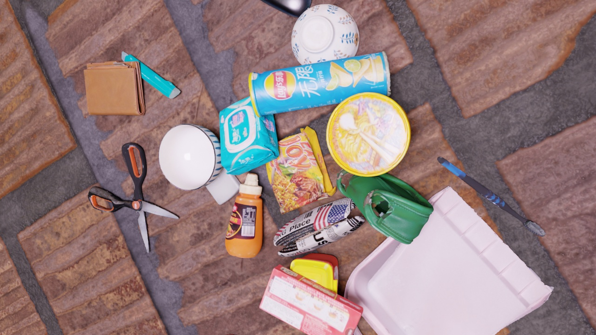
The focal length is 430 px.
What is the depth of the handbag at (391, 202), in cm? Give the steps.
Opposite edges: (337, 173), (421, 229)
True size ≈ 15.0 cm
Size in the image = √((421 - 337)² + (229 - 173)²) = 101 px
Distance from the camera = focal length · true size / size in the image = 430 · 15.0 / 101 = 63.9 cm
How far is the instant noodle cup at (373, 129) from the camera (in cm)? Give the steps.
Opposite edges: (326, 134), (410, 134)
True size ≈ 12.8 cm
Size in the image = 410 - 326 = 84 px
Distance from the camera = focal length · true size / size in the image = 430 · 12.8 / 84 = 65.5 cm
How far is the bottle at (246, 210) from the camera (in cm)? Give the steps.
Opposite edges: (249, 173), (242, 258)
True size ≈ 15.4 cm
Size in the image = √((249 - 242)² + (258 - 173)²) = 85 px
Distance from the camera = focal length · true size / size in the image = 430 · 15.4 / 85 = 77.9 cm
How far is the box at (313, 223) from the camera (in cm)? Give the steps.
Opposite edges: (277, 254), (363, 217)
True size ≈ 15.8 cm
Size in the image = √((363 - 277)² + (254 - 217)²) = 94 px
Distance from the camera = focal length · true size / size in the image = 430 · 15.8 / 94 = 72.3 cm
